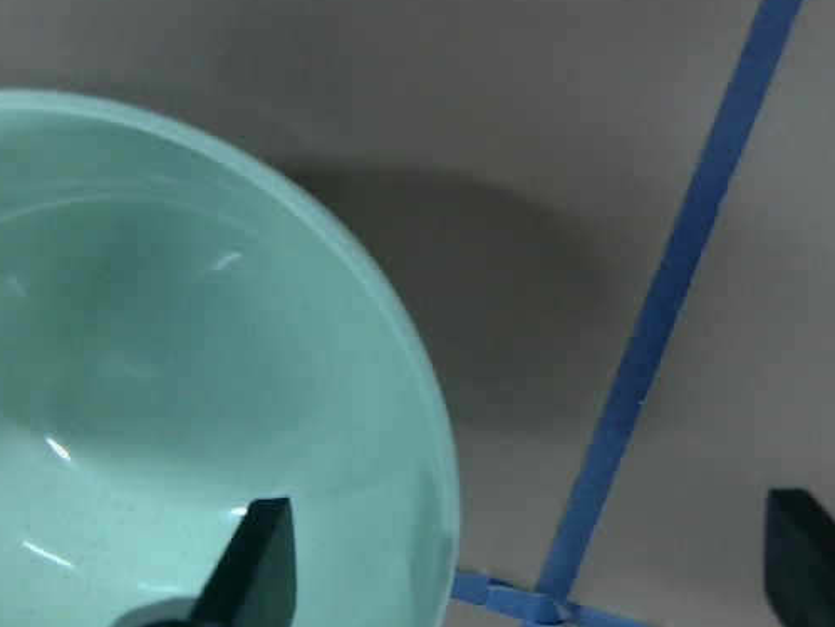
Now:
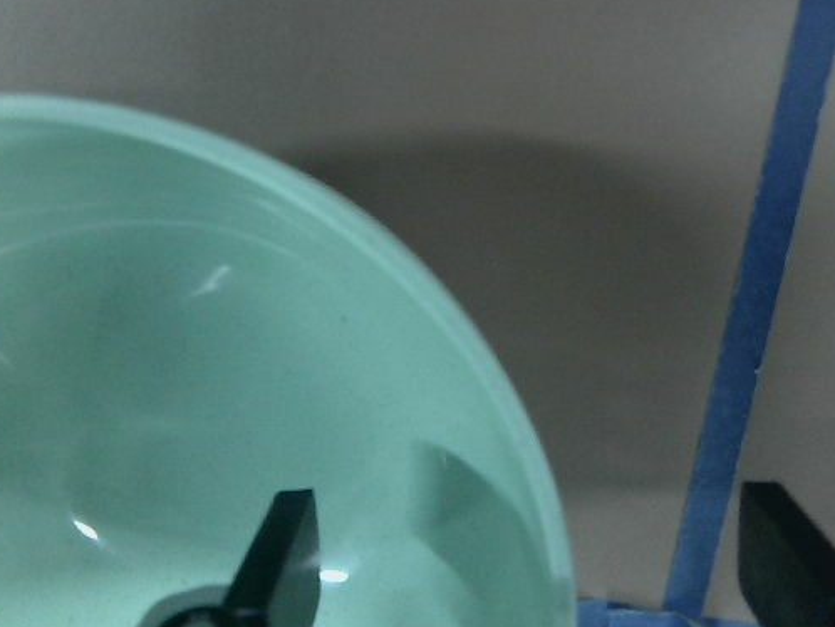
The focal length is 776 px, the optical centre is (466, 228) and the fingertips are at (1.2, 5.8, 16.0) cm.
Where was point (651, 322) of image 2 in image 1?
[561, 348]
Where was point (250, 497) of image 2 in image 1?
[199, 441]
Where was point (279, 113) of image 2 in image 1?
[282, 121]
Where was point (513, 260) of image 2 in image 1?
[456, 279]
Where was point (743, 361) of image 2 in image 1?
[631, 392]
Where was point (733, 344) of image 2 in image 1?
[625, 377]
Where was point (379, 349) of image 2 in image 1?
[330, 336]
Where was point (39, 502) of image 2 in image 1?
[19, 419]
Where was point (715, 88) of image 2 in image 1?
[645, 154]
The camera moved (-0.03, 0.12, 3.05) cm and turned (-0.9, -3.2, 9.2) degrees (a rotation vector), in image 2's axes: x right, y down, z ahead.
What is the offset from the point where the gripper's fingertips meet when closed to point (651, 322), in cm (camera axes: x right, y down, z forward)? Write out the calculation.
Same point in image 1: (561, 348)
Lens distortion: small
Corrected for the turn = (561, 348) rotated by (0.9, 3.2, -9.2) degrees = (622, 316)
Disparity in x = 622 - 651 = -29 px
Pixels from centre = 622 - 466 = 156 px
Depth = (focal length * move right - pixels from centre * move ahead) / disparity = (776 * (-0.03) - 156 * 3.05) / (-29) = (-23.28 - 475.8) / (-29) = -499.08 / (-29) = 17.2 cm
Right of the camera = (x - centre x) * depth / focal length = (651 - 466) * 17.2 / 776 = 4.1 cm
Down from the camera = (y - centre y) * depth / focal length = (322 - 228) * 17.2 / 776 = 2.1 cm
From the fingertips = (right, down, depth) - fingertips = (4.1, 2.1, 17.2) - (1.2, 5.8, 16.0) = (2.9, -3.7, 1.2) cm
Between the fingers? no
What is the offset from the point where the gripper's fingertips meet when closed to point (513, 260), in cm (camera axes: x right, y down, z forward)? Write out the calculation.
Same point in image 1: (456, 279)
Lens distortion: small
Corrected for the turn = (456, 279) rotated by (0.9, 3.2, -9.2) degrees = (506, 264)
Disparity in x = 506 - 513 = -7 px, too small to triangulate
Estimated depth ~ 17.2 cm
Right of the camera = (x - centre x) * depth / focal length = (513 - 466) * 17.2 / 776 = 1.0 cm
Down from the camera = (y - centre y) * depth / focal length = (260 - 228) * 17.2 / 776 = 0.7 cm
From the fingertips = (right, down, depth) - fingertips = (1.0, 0.7, 17.2) - (1.2, 5.8, 16.0) = (-0.2, -5.1, 1.2) cm
Between the fingers? no
